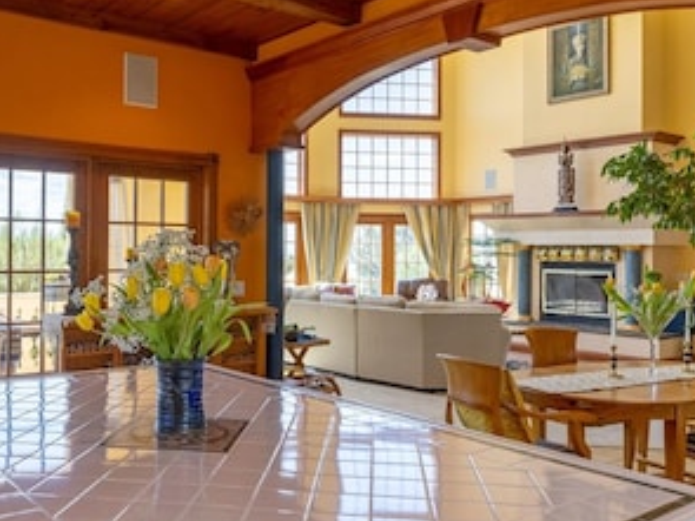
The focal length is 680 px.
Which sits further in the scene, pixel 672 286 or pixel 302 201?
pixel 302 201

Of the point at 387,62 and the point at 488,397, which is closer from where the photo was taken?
the point at 488,397

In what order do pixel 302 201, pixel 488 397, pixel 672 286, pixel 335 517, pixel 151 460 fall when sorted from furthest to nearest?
pixel 302 201 → pixel 672 286 → pixel 488 397 → pixel 151 460 → pixel 335 517

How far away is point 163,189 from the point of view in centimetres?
468

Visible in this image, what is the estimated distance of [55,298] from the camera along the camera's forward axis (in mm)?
4215

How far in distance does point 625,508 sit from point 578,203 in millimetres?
8782

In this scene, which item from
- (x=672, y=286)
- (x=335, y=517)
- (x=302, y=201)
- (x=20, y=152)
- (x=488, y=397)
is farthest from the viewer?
(x=302, y=201)

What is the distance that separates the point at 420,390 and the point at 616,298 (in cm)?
332

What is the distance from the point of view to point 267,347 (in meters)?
5.00

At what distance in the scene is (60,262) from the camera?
13.9 feet

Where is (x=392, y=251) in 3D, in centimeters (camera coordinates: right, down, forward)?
(70, -17, 1201)

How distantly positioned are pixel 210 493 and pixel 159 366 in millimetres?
437

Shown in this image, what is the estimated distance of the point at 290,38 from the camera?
4686mm

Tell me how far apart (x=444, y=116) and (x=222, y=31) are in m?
8.08

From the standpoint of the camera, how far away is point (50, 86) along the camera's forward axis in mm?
4067

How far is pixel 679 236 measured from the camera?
29.5ft

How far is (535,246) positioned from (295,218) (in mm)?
3699

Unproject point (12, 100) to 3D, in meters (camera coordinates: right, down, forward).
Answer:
(-2.05, -0.98, 3.92)

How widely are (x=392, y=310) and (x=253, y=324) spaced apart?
7.77 ft

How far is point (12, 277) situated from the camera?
4011mm

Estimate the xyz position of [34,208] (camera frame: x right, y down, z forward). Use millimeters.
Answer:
(-1997, -330, 4102)

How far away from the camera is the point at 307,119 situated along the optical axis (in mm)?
4699

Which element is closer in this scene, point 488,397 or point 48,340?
point 488,397
